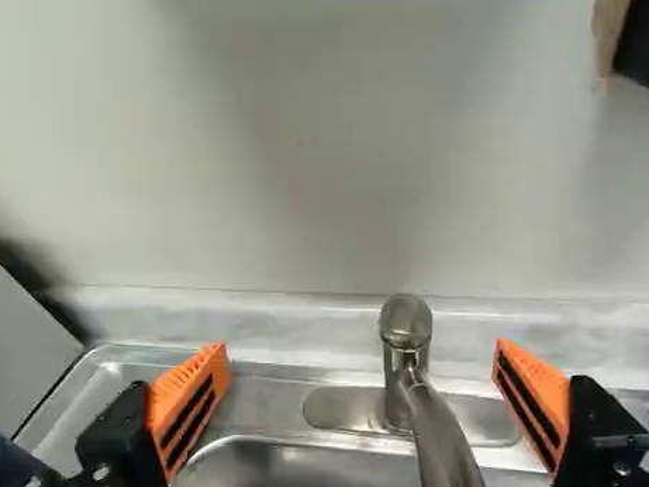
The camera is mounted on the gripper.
(1) Estimate depth: the surface at (x=263, y=420). Give it in cm.
Solution: 41.8 centimetres
(2) Could you estimate how far the surface at (x=114, y=437) is from the camera, in cm?
Solution: 11.1 centimetres
(3) Guess how far the surface at (x=569, y=159) is from the lens. Give it in cm.
Solution: 27.7 centimetres
(4) The surface at (x=303, y=444): less than 60 centimetres from camera?
Solution: Yep
(5) Find the real distance, not the image one, between the surface at (x=238, y=96) and the surface at (x=303, y=444). Give it in cm.
Solution: 37.7 centimetres
(6) Give me the range from the camera to the surface at (x=617, y=4). Give it in cm.
Solution: 21.3 centimetres
